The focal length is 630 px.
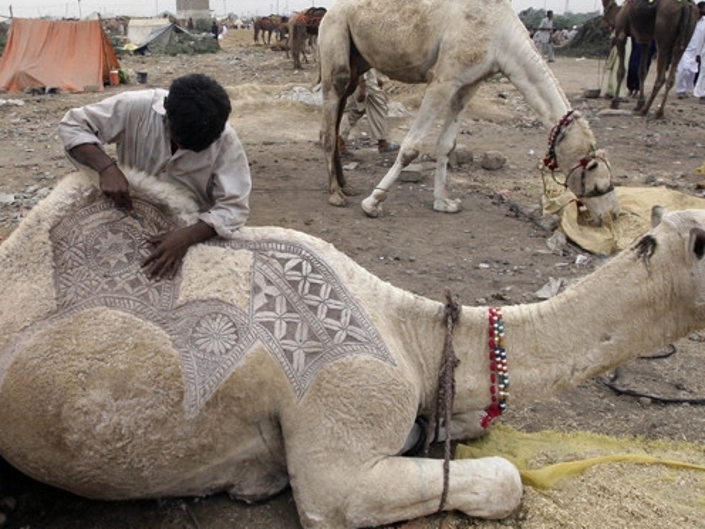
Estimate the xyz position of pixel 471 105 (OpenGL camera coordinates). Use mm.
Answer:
(2359, 3216, -13195)

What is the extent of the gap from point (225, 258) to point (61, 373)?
30.5 inches

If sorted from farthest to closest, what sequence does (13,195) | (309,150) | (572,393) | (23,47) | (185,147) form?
(23,47), (309,150), (13,195), (572,393), (185,147)

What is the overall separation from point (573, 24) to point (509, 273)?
50881mm

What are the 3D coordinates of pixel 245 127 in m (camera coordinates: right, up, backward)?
(-2.07, 2.64, -11.97)

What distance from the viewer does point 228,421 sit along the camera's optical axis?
238 centimetres

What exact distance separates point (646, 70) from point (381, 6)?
911 centimetres

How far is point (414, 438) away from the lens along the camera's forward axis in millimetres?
2870

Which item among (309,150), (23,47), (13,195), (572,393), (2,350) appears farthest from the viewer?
(23,47)

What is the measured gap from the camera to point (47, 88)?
16.5m

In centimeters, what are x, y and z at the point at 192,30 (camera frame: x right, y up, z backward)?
(-1150, 1682, -4423)

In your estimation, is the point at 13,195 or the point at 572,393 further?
the point at 13,195

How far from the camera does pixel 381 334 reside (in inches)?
102

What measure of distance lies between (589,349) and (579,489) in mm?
618

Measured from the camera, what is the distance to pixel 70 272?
94.7 inches

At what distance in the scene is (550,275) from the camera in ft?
18.4

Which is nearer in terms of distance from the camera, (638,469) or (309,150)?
(638,469)

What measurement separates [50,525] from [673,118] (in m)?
13.2

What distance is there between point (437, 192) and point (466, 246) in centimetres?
127

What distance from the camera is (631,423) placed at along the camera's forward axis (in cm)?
355

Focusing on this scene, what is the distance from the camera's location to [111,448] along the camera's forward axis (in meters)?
2.28

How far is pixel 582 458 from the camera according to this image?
310 centimetres

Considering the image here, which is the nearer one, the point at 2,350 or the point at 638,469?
the point at 2,350
